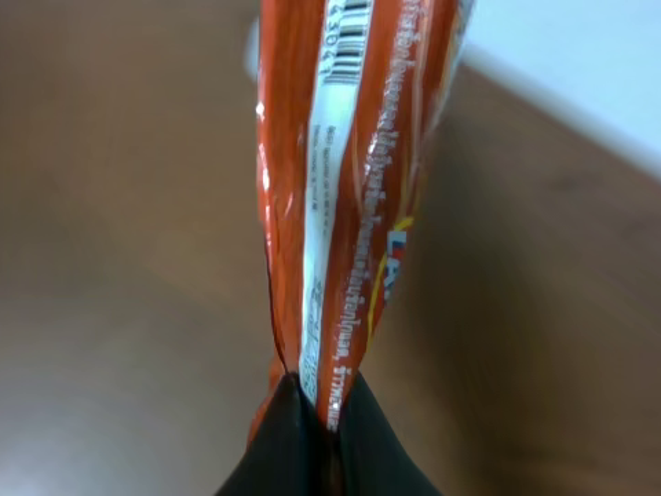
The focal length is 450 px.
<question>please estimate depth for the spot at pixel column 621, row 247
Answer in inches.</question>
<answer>Around 17.2in.</answer>
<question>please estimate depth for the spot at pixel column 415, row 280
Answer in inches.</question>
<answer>Around 14.7in.</answer>
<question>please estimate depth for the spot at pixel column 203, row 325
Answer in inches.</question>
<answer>Around 12.7in.</answer>
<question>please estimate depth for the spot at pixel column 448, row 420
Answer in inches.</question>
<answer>Around 13.5in.</answer>
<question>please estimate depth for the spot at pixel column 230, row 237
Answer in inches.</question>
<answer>Around 13.7in.</answer>
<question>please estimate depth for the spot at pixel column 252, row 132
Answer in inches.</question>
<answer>Around 15.0in.</answer>
